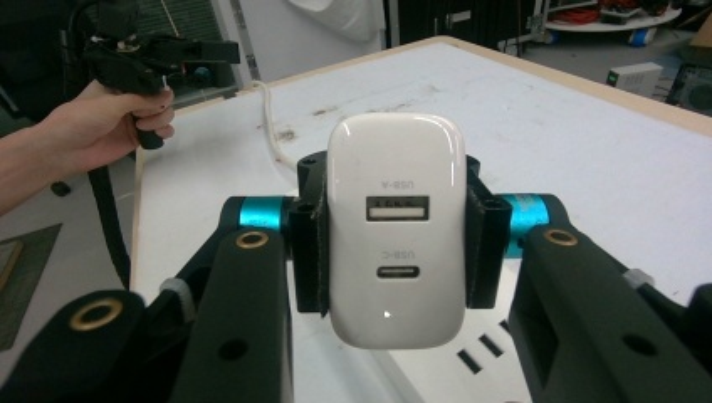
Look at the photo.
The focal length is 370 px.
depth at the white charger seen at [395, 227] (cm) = 9.2
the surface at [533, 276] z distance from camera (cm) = 7.2
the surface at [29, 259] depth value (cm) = 144.9
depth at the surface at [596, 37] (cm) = 257.6
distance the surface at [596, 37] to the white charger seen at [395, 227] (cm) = 323.1
